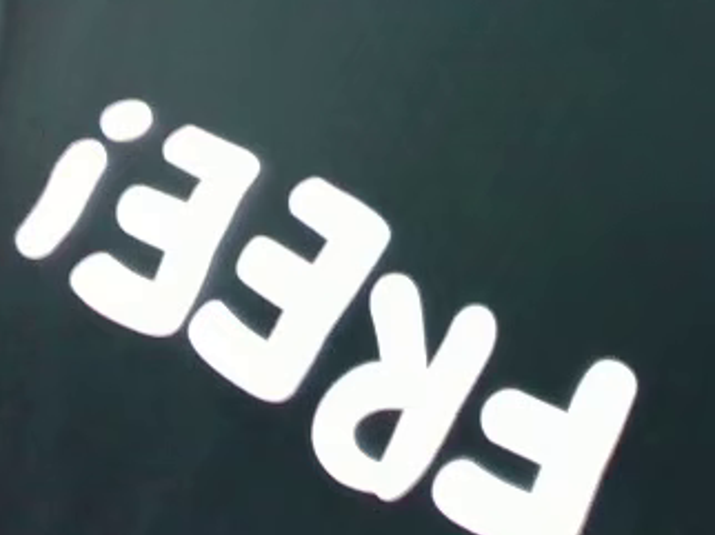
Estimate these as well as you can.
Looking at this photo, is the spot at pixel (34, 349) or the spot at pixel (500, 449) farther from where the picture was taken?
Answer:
the spot at pixel (34, 349)
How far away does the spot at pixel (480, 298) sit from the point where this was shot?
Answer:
0.321 m
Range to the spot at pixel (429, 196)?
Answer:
0.338 m
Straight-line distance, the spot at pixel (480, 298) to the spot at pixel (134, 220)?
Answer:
0.100 m
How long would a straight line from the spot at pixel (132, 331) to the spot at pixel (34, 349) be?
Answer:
0.027 m
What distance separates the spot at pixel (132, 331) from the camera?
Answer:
0.351 m
